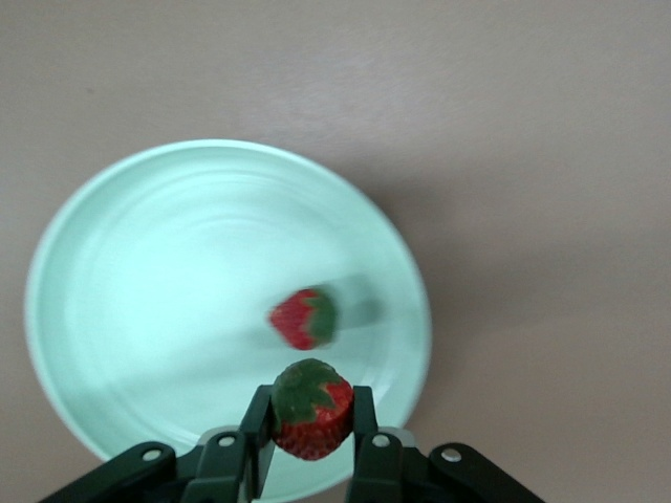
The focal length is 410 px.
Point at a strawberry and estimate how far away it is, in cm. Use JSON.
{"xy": [310, 412], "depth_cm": 13.4}
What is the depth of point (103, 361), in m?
0.221
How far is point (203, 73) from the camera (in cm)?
19.8
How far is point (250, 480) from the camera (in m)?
0.120
